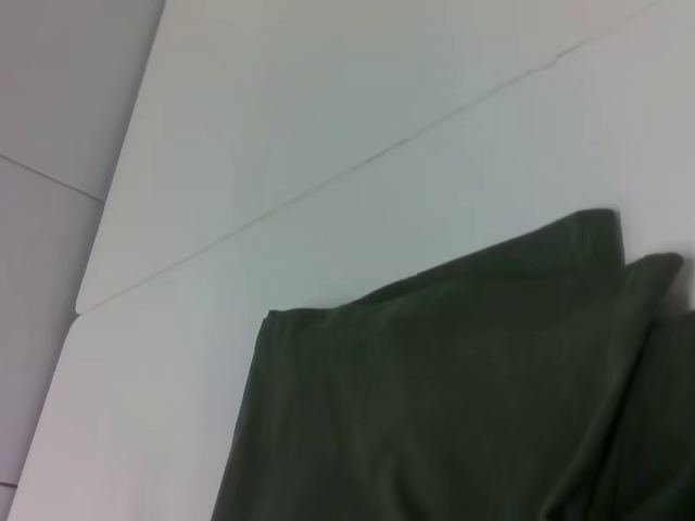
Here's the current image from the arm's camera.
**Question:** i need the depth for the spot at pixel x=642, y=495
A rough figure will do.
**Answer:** 227 millimeters.

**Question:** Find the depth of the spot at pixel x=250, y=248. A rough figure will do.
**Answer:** 556 millimeters.

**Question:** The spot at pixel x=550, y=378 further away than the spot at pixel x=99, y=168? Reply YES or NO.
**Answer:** NO.

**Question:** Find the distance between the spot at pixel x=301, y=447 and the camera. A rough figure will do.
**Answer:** 389 millimeters.

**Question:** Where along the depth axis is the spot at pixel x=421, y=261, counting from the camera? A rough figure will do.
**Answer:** 378 millimeters.

